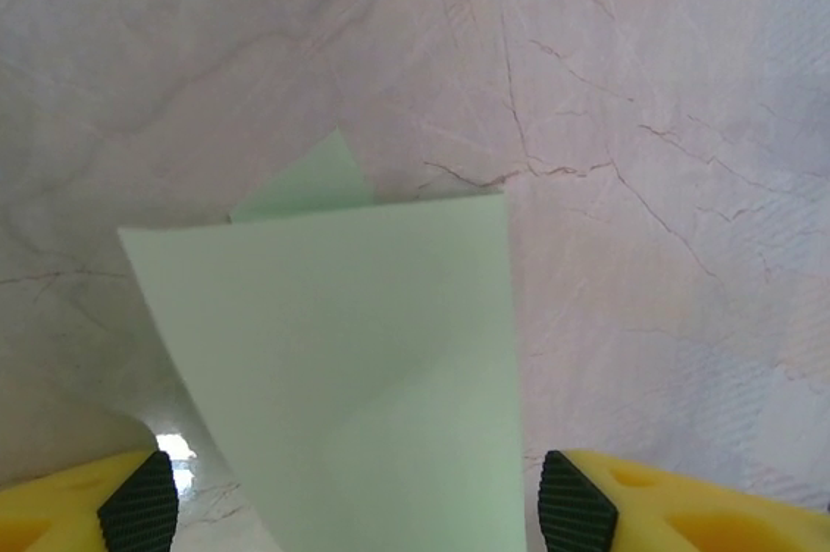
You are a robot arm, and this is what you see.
remaining TCP advance to the thin pale mint-green paper near x=338, y=341	1 inch.
